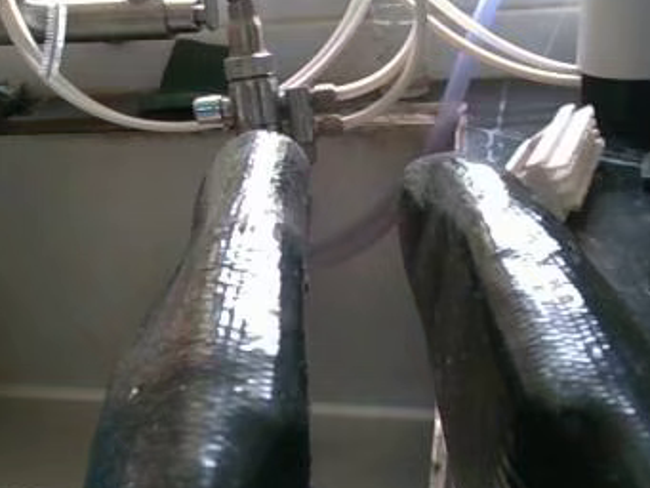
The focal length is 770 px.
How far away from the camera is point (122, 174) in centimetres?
52.6

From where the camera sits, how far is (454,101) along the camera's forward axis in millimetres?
426

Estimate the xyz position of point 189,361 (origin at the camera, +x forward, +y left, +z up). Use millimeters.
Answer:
(61, 11, -9)

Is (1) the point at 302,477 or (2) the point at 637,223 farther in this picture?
(2) the point at 637,223

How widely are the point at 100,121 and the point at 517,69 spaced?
0.275 m

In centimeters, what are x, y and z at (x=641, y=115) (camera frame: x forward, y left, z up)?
(35.6, -14.7, 6.0)

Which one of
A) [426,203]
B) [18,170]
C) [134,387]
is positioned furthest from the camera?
[18,170]

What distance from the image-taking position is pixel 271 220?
2.99 inches

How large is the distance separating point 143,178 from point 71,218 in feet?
0.224

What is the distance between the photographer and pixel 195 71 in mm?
510

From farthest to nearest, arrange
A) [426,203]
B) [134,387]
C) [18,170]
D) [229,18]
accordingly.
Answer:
[18,170]
[229,18]
[426,203]
[134,387]

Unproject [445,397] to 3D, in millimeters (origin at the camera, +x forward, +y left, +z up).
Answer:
(78, -12, -15)

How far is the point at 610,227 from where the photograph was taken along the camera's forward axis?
0.272 metres

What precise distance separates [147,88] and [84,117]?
50 mm

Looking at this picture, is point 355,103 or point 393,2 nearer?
point 355,103

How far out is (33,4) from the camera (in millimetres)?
501

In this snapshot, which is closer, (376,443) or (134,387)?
(134,387)

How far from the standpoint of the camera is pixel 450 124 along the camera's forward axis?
427 mm

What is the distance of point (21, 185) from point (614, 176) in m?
0.408

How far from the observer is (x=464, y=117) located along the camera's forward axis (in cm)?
42.1

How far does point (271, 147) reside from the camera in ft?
0.304

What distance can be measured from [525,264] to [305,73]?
1.361ft

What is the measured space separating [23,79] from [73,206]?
0.336 ft
